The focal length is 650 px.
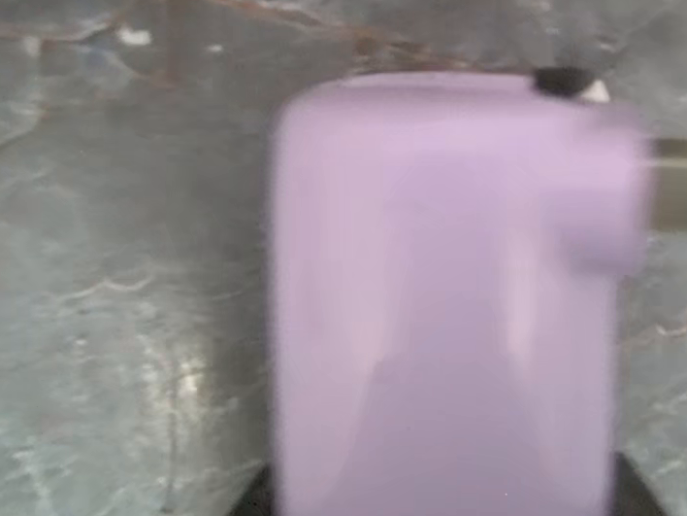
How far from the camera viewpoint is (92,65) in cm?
8.1

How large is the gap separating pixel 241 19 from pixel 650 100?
52 millimetres

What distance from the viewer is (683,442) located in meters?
0.095

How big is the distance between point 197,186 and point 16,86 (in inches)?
0.92

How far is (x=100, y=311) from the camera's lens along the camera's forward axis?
0.304ft

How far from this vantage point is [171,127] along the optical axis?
0.083 metres

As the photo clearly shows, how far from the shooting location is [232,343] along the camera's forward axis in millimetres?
93

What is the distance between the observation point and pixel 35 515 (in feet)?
0.344

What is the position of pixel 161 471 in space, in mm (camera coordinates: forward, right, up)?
(101, -24, -26)

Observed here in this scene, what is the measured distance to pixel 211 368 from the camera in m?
0.095

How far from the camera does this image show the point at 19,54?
81 millimetres

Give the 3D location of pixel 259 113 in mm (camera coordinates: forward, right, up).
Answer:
(82, -10, 17)

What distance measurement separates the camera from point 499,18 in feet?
0.246

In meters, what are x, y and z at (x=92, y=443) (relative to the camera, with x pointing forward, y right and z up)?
(0.100, -0.032, -0.022)
